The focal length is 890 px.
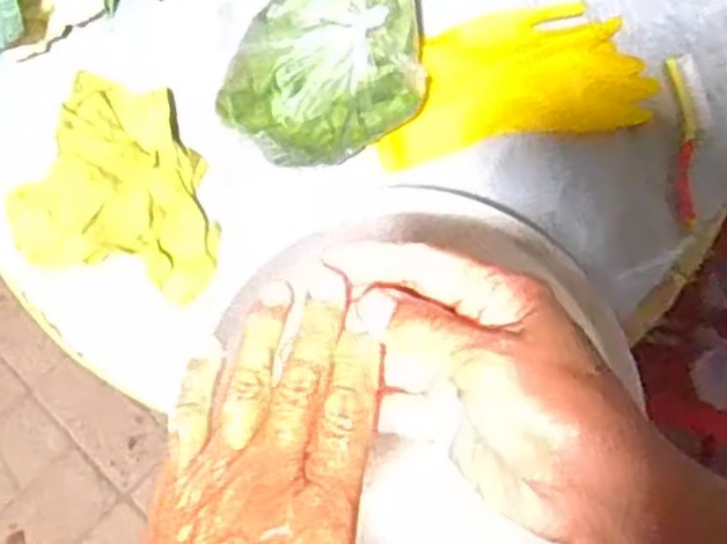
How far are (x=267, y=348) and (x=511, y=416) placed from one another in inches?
3.91

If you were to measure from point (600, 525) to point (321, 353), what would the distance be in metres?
0.117

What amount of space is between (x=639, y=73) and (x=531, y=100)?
11.3 cm

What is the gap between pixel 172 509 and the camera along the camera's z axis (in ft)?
1.094

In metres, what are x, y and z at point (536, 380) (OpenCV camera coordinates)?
(0.059, 0.037, 0.315)

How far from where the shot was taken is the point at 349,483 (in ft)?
1.101

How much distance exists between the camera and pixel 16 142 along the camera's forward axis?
0.821 m

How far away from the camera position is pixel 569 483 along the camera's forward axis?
1.025ft

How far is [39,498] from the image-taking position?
111.0cm

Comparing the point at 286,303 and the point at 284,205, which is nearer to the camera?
the point at 286,303

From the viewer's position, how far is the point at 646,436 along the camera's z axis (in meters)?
0.311

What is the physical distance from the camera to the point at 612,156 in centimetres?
87.4

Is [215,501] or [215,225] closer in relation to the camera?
[215,501]

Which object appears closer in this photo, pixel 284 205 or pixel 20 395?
pixel 284 205

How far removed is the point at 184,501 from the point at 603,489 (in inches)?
5.85

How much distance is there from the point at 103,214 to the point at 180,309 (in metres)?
0.111

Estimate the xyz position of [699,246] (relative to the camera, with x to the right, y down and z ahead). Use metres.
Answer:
(0.308, -0.024, 0.860)

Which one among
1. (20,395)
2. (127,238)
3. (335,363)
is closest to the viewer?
(335,363)

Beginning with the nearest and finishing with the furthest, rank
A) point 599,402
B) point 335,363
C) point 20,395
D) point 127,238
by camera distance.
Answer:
1. point 599,402
2. point 335,363
3. point 127,238
4. point 20,395

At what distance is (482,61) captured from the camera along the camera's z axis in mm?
859

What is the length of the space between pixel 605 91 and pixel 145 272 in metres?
0.469

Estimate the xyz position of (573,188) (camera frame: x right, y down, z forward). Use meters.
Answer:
(0.197, -0.080, 0.868)

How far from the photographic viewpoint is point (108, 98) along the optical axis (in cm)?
82.4
